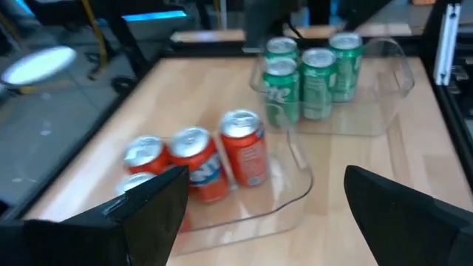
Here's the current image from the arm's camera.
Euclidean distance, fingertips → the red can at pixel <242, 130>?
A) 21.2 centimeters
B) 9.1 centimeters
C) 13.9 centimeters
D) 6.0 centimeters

A

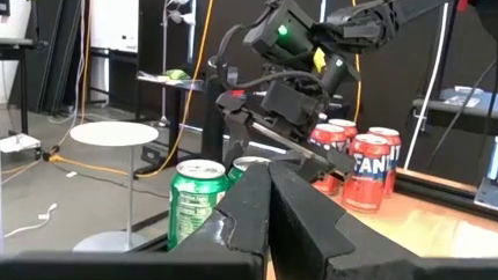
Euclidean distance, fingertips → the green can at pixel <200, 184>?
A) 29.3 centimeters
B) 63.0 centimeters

A

